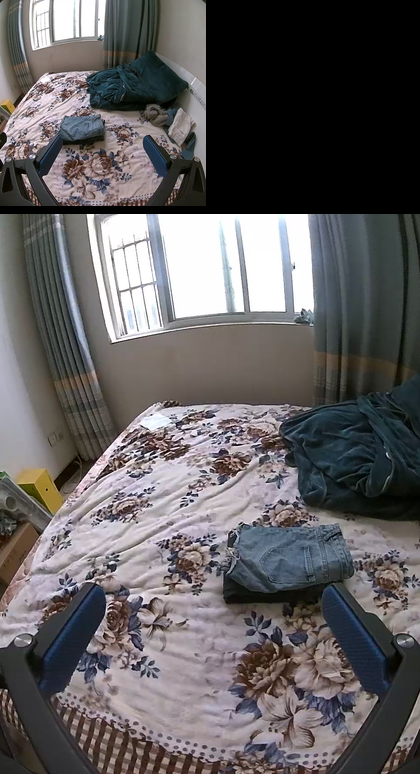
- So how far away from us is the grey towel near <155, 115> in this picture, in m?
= 0.813
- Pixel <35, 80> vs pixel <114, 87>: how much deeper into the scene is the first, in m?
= 0.869
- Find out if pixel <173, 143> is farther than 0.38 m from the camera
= yes
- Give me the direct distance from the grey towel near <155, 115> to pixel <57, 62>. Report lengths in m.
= 1.840
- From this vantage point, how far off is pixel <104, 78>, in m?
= 1.132
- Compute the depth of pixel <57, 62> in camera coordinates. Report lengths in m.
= 1.630
